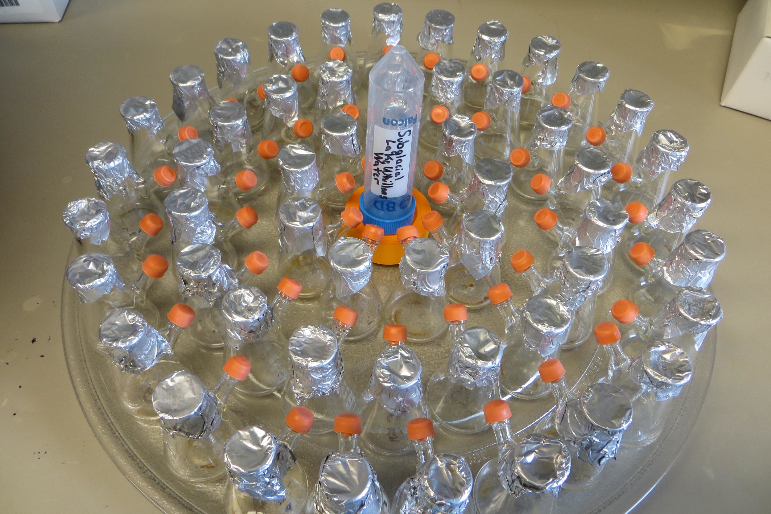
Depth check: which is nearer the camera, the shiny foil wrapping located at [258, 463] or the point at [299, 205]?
shiny foil wrapping located at [258, 463]
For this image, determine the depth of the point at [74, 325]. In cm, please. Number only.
54.2
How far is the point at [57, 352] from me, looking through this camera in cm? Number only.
55.1
